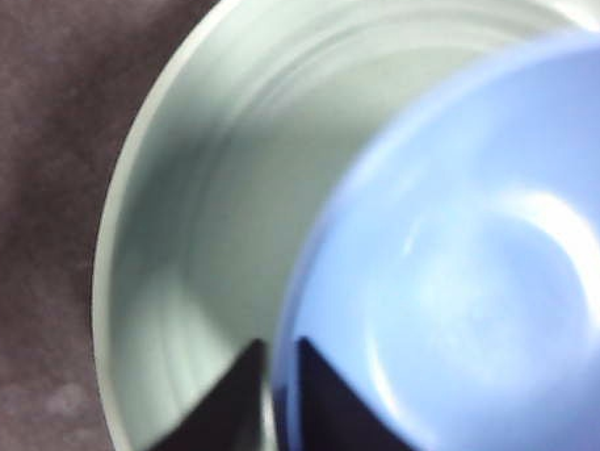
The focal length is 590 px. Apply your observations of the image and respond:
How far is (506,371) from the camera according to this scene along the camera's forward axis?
166 millimetres

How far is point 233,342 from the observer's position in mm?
156

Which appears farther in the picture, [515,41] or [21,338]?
[515,41]

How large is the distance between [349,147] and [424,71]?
0.03 meters

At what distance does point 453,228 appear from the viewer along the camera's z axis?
16.2cm

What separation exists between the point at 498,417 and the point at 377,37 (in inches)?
4.27

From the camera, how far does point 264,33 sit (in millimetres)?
148

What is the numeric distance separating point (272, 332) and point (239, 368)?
5.4 cm

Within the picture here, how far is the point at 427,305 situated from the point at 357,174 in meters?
0.04

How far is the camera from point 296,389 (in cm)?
10.8

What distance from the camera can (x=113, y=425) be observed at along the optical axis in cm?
13.3

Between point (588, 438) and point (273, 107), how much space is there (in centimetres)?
12.1

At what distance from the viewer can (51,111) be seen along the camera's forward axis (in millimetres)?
154

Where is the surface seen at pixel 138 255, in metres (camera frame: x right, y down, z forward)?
(-0.038, 0.007, 0.141)

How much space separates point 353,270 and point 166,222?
0.05 metres

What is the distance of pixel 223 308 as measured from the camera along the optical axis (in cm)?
15.5

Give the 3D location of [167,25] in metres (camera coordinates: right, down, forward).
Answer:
(-0.036, -0.054, 0.160)

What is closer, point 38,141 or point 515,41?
point 38,141

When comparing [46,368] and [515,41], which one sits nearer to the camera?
[46,368]

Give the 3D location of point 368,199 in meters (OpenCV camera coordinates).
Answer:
(0.017, -0.007, 0.151)

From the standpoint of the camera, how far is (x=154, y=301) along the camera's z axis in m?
0.14
